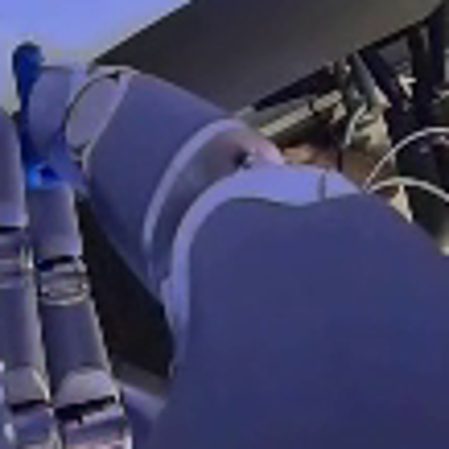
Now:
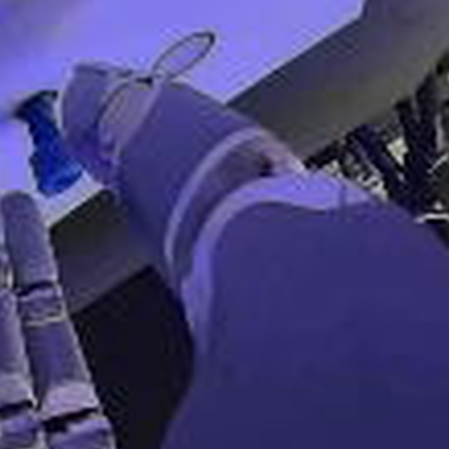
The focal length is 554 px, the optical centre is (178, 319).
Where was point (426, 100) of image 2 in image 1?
[436, 31]
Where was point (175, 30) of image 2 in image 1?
out of view
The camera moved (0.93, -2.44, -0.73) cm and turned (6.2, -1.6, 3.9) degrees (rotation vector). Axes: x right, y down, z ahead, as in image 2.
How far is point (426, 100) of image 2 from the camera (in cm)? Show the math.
In image 1: (436, 31)
Lens distortion: too large to triangulate
Depth by eye ≈ 69.8 cm
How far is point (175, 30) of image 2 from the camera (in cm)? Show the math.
In image 1: out of view, so can't triangulate
Depth by eye ≈ 15.1 cm
